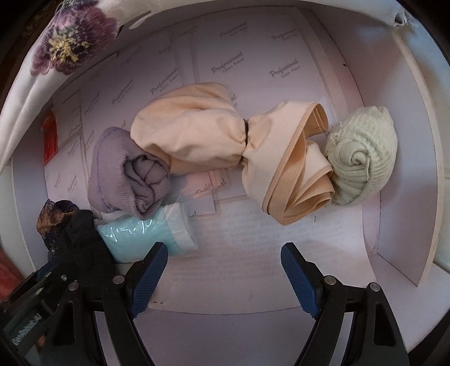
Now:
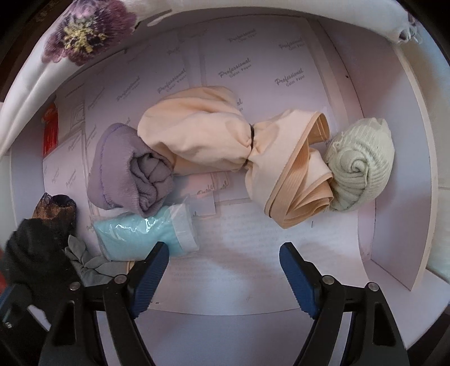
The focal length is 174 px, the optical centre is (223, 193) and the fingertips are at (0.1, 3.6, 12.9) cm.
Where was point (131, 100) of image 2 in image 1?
[126, 103]
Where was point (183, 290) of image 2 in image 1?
[185, 290]
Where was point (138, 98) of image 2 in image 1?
[132, 101]
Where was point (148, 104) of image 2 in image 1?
[142, 105]
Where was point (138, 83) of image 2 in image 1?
[132, 85]
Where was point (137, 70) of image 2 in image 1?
[130, 73]
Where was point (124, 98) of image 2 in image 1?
[119, 101]
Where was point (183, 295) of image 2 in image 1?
[185, 294]
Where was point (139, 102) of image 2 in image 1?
[134, 104]
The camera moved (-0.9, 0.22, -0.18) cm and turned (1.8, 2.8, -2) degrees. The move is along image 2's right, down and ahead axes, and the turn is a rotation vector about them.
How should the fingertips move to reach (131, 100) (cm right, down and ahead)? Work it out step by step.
In image 1: (126, 103)
Lens distortion: too large to triangulate
Estimated depth ≈ 13.8 cm
Right of the camera ≈ -9.2 cm
Down from the camera ≈ -9.3 cm
From the fingertips = (right, down, depth) - fingertips = (-9.2, -9.3, 13.8) - (0.1, 3.6, 12.9) = (-9.3, -12.9, 0.9) cm
Between the fingers? no
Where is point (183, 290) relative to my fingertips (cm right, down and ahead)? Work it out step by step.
In image 1: (185, 290)
Lens distortion: significant, but it mostly cancels in the depth
With the camera's turn undone = (185, 290) rotated by (-1.8, -2.8, 2) degrees = (172, 297)
Disparity in x = 172 - 183 = -11 px
Pixels from centre = 172 - 223 = -51 px
Depth = (focal length · move right - pixels from centre · move ahead) / disparity = (174 · (-0.9) - (-51) · (-0.18)) / (-11) = (-156.6 - 9.18) / (-11) = -165.78 / (-11) = 15.1 cm
Right of the camera ≈ -4.0 cm
Down from the camera ≈ 9.7 cm
From the fingertips = (right, down, depth) - fingertips = (-4.0, 9.7, 15.1) - (0.1, 3.6, 12.9) = (-4.1, 6.1, 2.2) cm
Between the fingers? no
